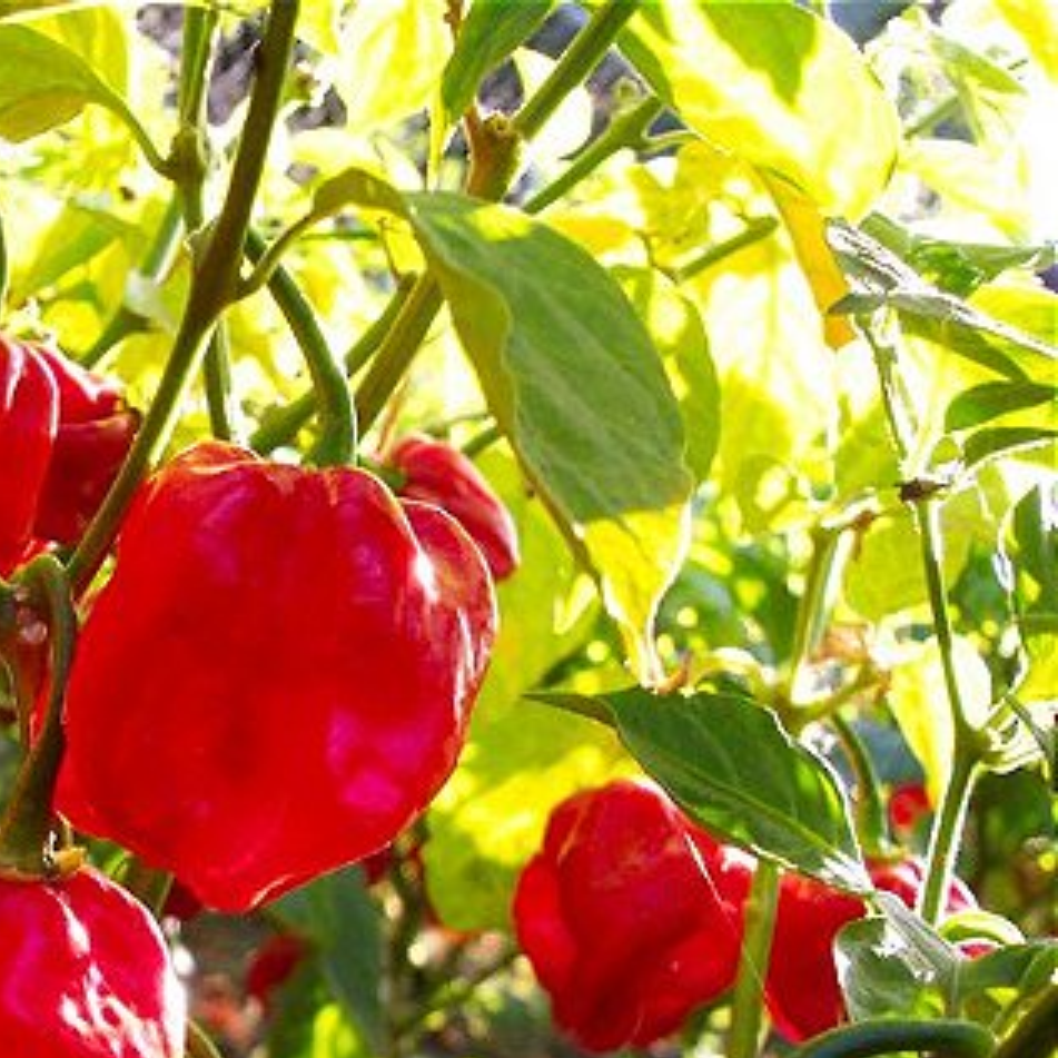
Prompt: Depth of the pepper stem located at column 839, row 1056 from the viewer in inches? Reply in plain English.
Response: It's about 15.1 inches away.

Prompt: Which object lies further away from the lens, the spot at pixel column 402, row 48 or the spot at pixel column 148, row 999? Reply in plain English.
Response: The more distant is the spot at pixel column 402, row 48.

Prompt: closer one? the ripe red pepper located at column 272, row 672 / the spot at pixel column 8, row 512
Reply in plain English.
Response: Going with the ripe red pepper located at column 272, row 672.

